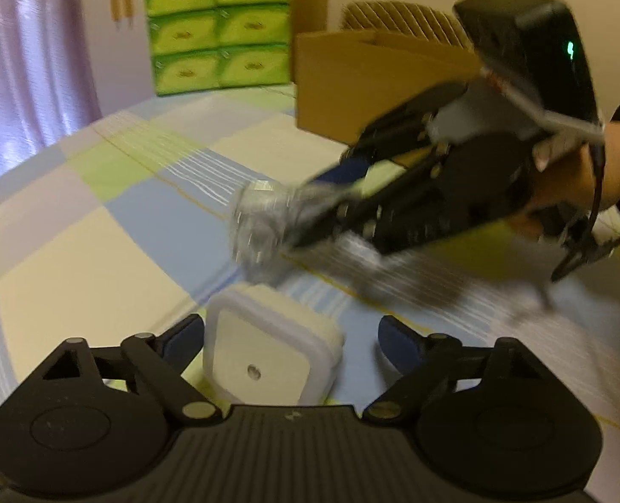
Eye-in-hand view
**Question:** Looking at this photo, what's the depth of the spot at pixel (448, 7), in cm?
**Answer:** 63.1 cm

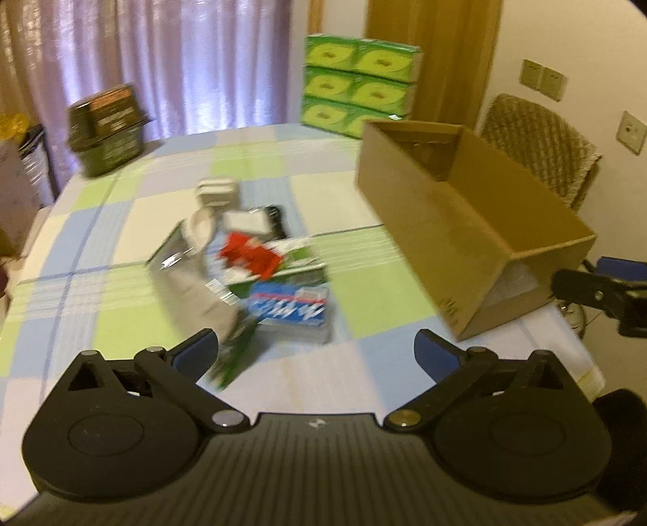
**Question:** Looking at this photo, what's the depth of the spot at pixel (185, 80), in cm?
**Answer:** 117.8 cm

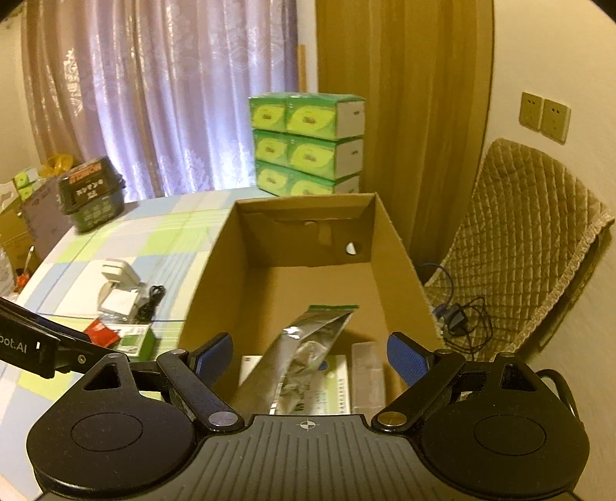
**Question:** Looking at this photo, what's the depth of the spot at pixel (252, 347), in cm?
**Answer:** 36.4 cm

